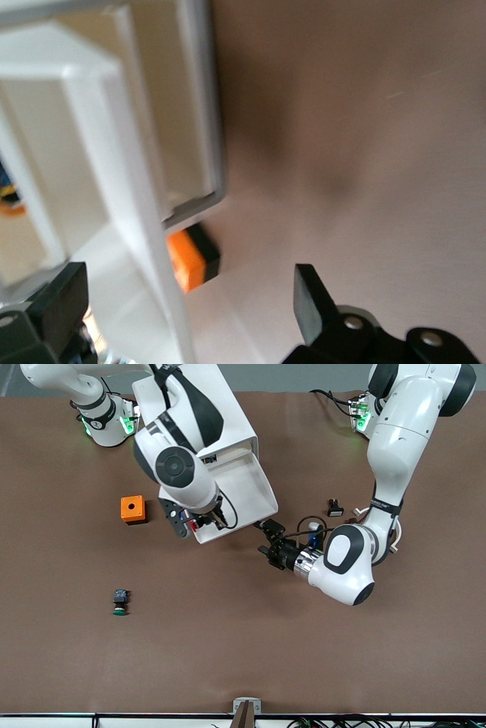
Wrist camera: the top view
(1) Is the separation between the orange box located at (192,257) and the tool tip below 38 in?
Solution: yes
